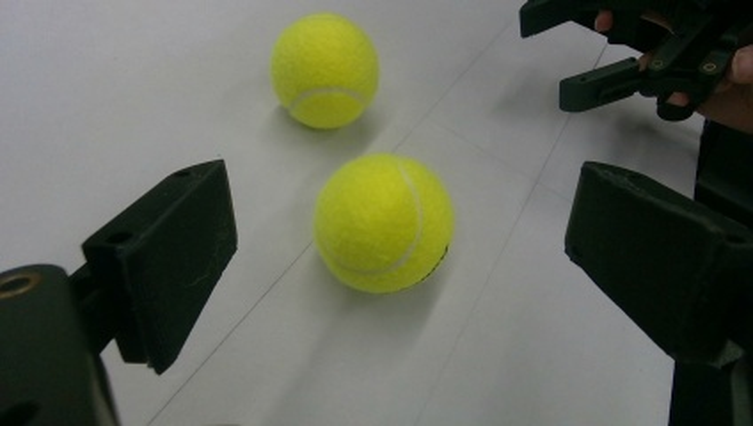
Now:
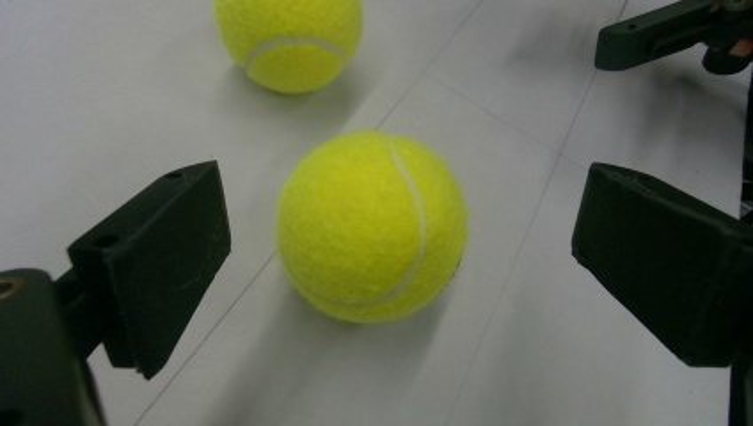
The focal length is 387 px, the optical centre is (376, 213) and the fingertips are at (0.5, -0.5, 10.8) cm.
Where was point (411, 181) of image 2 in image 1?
[411, 185]
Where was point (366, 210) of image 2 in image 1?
[380, 202]
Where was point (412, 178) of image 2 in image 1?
[413, 183]
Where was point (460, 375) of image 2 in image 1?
[451, 344]
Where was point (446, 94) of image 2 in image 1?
[444, 133]
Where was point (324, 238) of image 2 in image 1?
[350, 221]
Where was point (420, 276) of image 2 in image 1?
[417, 251]
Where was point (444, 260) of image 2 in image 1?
[435, 241]
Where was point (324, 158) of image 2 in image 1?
[351, 169]
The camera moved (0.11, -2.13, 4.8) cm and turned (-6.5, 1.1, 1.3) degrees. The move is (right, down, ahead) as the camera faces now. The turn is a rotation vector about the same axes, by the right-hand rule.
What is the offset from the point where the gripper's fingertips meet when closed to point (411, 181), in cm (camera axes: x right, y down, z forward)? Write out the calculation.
In image 1: (411, 185)
Lens distortion: small
With the camera's turn undone = (411, 185) rotated by (6.5, -1.1, -1.3) degrees = (403, 140)
Shift in y = 140 - 181 = -41 px
Pixels from centre = 140 - 213 = -73 px
Depth = (focal length * move down - pixels from centre * move ahead) / shift = (387 * (-2.13) - (-73) * 4.8) / (-41) = (-824.31 - (-350.4)) / (-41) = -473.91 / (-41) = 11.6 cm
Right of the camera = (x - centre x) * depth / focal length = (411 - 376) * 11.6 / 387 = 1.0 cm
Down from the camera = (y - centre y) * depth / focal length = (181 - 213) * 11.6 / 387 = -1.0 cm
Offset = (right, down, depth) - fingertips = (1.0, -1.0, 11.6) - (0.5, -0.5, 10.8) = (0.5, -0.5, 0.8) cm
Between the fingers? maybe
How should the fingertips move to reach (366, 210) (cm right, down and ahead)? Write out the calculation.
In image 1: (380, 202)
Lens distortion: small
With the camera's turn undone = (380, 202) rotated by (6.5, -1.1, -1.3) degrees = (372, 158)
Shift in y = 158 - 210 = -52 px
Pixels from centre = 158 - 213 = -55 px
Depth = (focal length * move down - pixels from centre * move ahead) / shift = (387 * (-2.13) - (-55) * 4.8) / (-52) = (-824.31 - (-264)) / (-52) = -560.31 / (-52) = 10.8 cm
Right of the camera = (x - centre x) * depth / focal length = (366 - 376) * 10.8 / 387 = -0.3 cm
Down from the camera = (y - centre y) * depth / focal length = (210 - 213) * 10.8 / 387 = -0.1 cm
Offset = (right, down, depth) - fingertips = (-0.3, -0.1, 10.8) - (0.5, -0.5, 10.8) = (-0.8, 0.4, 0.0) cm
Between the fingers? yes
